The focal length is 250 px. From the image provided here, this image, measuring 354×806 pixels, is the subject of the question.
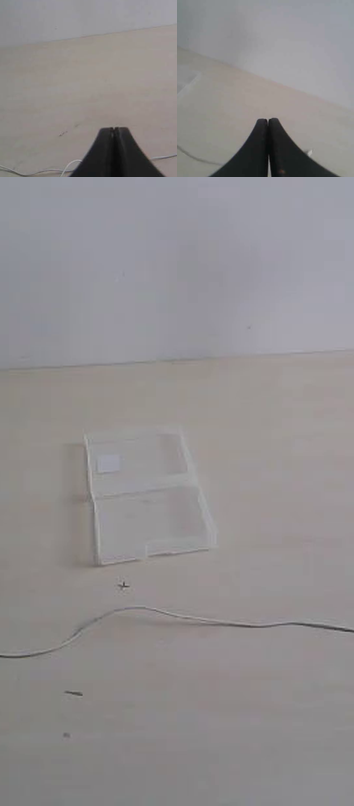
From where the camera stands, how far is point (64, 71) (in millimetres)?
548

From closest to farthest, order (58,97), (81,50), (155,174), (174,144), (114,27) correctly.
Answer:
1. (155,174)
2. (174,144)
3. (58,97)
4. (81,50)
5. (114,27)

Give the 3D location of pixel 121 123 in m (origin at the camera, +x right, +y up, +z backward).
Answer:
(0.051, -0.056, -0.391)

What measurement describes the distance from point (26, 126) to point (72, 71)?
17.4 cm

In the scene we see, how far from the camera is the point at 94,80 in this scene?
505mm

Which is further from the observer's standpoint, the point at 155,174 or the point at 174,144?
the point at 174,144

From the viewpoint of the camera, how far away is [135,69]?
515mm

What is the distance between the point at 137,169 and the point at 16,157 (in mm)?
318

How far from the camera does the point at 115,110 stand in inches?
16.46

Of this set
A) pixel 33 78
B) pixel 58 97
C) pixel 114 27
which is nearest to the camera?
pixel 58 97

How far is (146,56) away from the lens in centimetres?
55.6

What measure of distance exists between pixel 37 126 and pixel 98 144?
0.33 metres

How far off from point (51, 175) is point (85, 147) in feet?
0.19

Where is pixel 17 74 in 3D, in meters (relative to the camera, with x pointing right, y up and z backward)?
(-0.153, 0.030, -0.558)

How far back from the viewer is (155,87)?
0.46 meters

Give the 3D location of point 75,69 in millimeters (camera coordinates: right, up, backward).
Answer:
(-29, 42, -548)

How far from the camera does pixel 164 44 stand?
594 millimetres

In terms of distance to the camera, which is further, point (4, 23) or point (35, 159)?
point (4, 23)

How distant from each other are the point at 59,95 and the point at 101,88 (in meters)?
0.08

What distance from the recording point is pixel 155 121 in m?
0.39

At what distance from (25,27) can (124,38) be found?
25.6cm

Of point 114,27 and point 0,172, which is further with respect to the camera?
point 114,27

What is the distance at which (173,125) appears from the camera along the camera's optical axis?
0.37m
